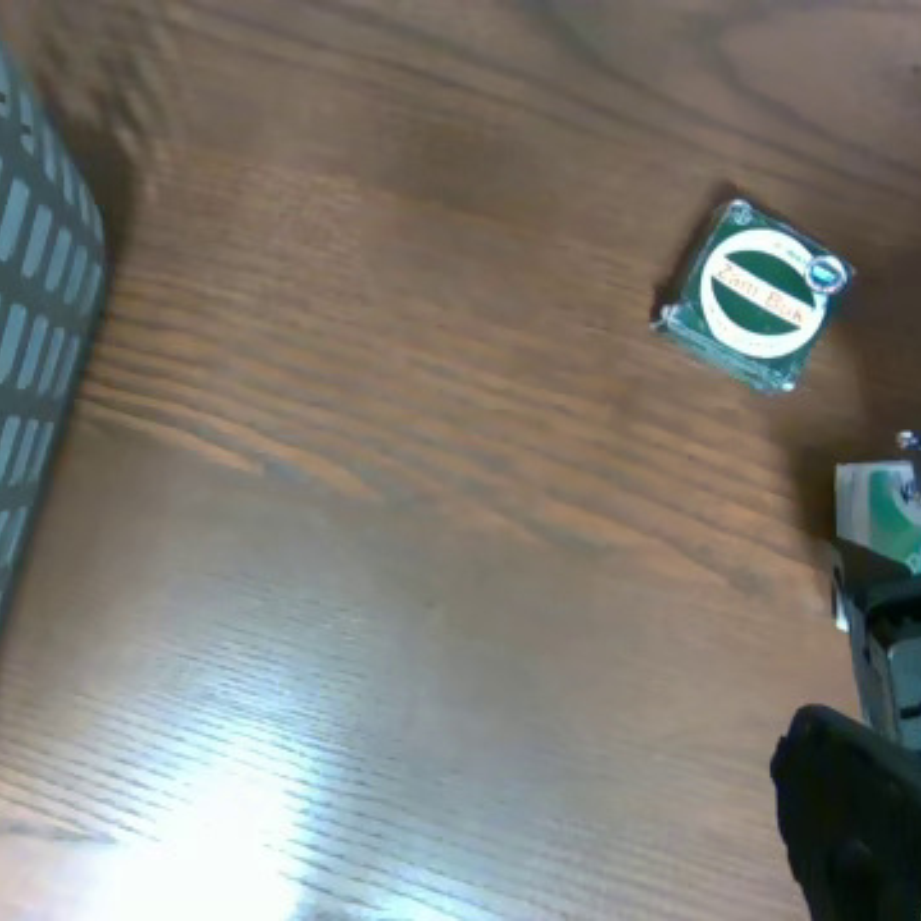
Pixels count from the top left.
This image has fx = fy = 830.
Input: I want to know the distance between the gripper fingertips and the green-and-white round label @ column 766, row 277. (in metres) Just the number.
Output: 0.336
